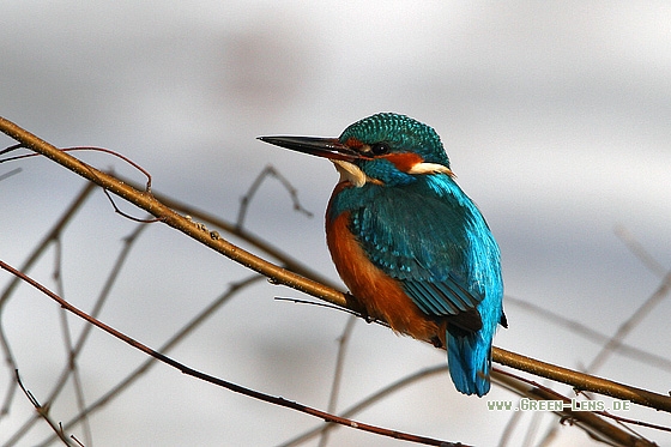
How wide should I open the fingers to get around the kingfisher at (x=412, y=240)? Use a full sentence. For the kingfisher at (x=412, y=240), the width is 6.3 centimetres.
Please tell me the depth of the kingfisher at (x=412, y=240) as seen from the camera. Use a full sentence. The kingfisher at (x=412, y=240) lies at roughly 55.7 centimetres from the camera.
